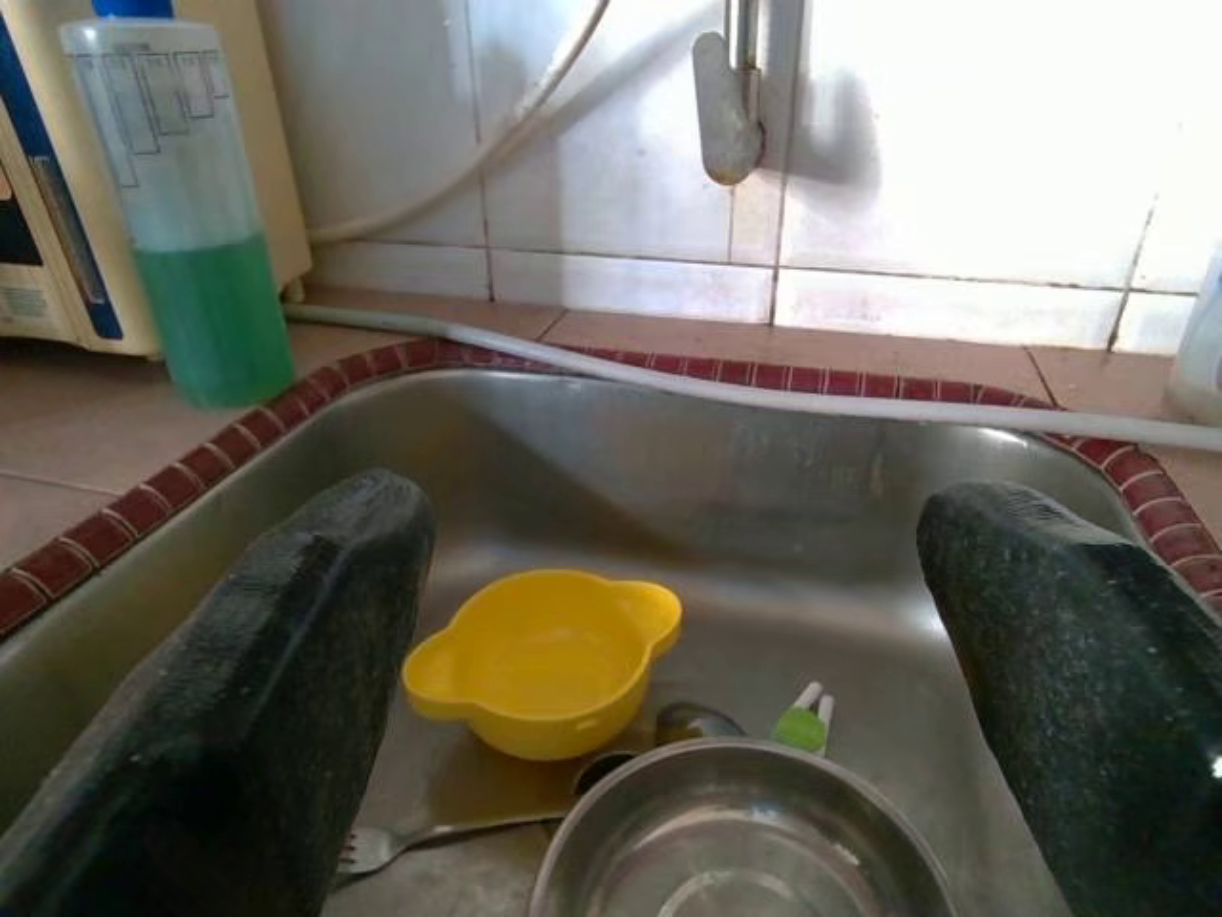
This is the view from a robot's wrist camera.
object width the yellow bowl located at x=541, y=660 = 4.3 inches
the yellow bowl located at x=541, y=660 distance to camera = 16.1 inches
